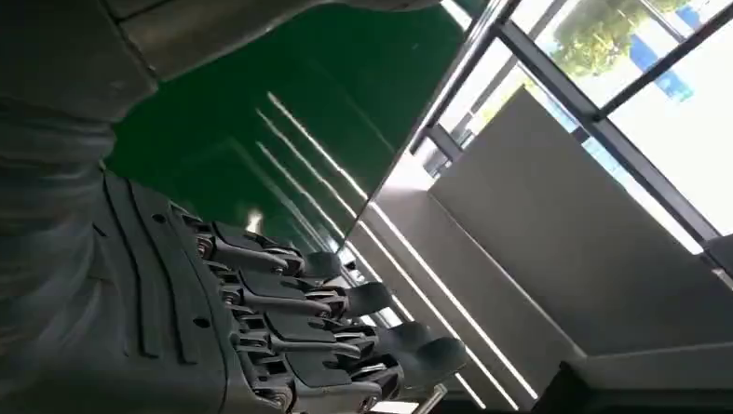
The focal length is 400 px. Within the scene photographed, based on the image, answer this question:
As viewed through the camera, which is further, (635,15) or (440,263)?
(440,263)

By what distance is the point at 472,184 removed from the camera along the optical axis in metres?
3.43

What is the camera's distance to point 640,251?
2.74 meters

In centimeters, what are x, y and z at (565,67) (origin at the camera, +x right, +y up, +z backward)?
(135.4, 95.0, -269.5)

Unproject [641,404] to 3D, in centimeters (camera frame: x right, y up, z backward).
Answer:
(214.8, -154.6, -306.2)

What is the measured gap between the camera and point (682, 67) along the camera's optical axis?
7.322ft

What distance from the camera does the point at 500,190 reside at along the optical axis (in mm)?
3267

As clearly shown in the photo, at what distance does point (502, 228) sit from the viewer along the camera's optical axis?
11.336 feet

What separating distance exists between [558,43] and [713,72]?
878mm

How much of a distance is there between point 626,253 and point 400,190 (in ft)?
6.15

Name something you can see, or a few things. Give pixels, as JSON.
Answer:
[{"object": "belt", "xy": [287, 104]}]

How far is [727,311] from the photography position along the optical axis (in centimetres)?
253.7

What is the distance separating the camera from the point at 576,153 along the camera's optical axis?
2700 millimetres

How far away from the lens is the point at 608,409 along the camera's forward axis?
325.3cm

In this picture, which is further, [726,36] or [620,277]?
[620,277]

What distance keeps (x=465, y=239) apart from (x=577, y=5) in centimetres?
204.5

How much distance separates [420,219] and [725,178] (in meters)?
2.17
